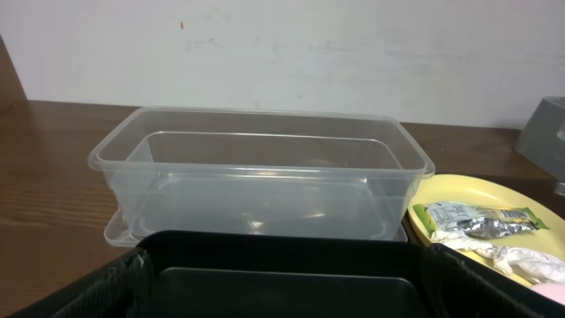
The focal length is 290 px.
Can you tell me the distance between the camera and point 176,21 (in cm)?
51.3

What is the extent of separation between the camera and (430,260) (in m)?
0.091

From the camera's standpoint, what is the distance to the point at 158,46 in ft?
1.756

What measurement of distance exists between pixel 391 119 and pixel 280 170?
182 millimetres

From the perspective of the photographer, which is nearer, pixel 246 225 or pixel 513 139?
pixel 246 225

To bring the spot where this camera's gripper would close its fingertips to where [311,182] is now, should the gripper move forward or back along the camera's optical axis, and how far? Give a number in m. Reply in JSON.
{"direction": "forward", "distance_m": 0.160}

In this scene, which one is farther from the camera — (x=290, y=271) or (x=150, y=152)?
(x=150, y=152)

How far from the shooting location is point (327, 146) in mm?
383

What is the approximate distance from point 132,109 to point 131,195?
1.251 ft

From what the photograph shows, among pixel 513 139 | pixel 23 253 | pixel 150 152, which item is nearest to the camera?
pixel 23 253

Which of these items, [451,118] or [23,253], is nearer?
[23,253]

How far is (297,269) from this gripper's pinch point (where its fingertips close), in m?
0.196

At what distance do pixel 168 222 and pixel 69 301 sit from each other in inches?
9.71

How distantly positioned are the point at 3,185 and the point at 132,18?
0.332 meters

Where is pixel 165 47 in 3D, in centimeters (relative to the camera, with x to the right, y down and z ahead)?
(-22.5, -21.1, 53.6)

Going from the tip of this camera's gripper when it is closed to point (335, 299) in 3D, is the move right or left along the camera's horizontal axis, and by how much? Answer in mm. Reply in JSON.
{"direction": "right", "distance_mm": 46}

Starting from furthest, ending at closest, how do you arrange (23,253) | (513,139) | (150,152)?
1. (513,139)
2. (150,152)
3. (23,253)

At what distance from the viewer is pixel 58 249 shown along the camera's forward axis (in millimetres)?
288

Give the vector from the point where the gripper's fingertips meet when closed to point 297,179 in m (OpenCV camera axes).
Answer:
(0.011, -0.016, 0.158)

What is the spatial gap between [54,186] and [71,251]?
13.3cm

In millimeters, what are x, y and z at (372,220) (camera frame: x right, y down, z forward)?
(90, 63, 296)

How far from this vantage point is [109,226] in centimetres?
31.0

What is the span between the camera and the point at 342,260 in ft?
0.904

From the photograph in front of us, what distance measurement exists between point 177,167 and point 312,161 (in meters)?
0.199

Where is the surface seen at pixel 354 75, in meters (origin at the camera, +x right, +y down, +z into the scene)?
(0.135, -0.164, 0.558)

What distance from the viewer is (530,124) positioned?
0.509 meters

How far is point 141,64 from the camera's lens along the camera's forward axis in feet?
1.816
